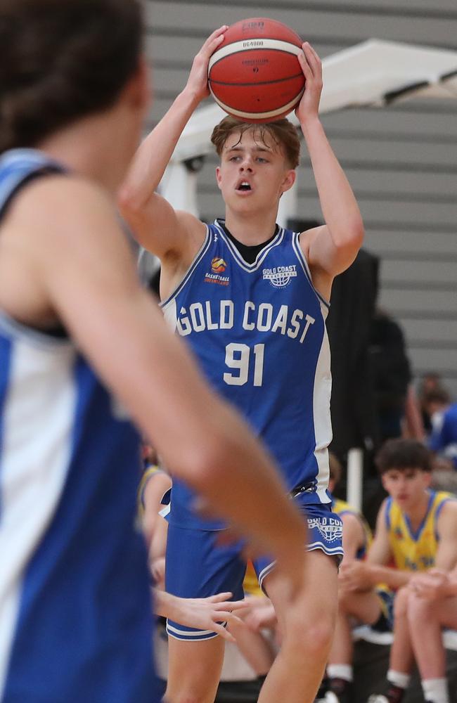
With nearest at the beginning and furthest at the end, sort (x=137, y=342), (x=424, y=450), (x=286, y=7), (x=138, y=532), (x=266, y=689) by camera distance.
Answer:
(x=137, y=342)
(x=138, y=532)
(x=266, y=689)
(x=424, y=450)
(x=286, y=7)

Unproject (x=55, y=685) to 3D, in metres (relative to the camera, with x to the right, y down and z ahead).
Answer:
(-0.25, 0.49, 3.07)

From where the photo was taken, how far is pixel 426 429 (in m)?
21.7

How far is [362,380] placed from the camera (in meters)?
15.2

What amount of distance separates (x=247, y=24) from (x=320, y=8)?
1686cm

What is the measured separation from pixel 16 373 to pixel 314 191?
21.7 metres

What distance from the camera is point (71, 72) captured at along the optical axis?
288 cm

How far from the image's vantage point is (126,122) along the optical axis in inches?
121

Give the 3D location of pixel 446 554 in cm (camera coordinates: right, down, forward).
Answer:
(128, 119, 1227)

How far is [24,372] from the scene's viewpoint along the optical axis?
9.75 feet

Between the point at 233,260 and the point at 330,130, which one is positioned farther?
the point at 330,130

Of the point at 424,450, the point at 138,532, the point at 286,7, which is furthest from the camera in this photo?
the point at 286,7

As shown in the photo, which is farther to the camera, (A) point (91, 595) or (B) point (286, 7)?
(B) point (286, 7)

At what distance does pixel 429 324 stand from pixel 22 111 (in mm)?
22837

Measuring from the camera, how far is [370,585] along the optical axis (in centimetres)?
1232

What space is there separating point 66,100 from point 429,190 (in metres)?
22.8

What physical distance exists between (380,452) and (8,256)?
10.1 meters

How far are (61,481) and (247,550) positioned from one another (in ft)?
0.97

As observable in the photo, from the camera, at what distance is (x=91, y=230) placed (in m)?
2.79

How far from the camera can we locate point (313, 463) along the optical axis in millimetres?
7639

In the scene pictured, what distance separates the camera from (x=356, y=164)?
25.2 m

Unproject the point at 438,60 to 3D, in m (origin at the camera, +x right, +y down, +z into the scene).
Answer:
(1.46, -2.02, 14.62)

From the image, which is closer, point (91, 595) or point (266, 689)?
point (91, 595)
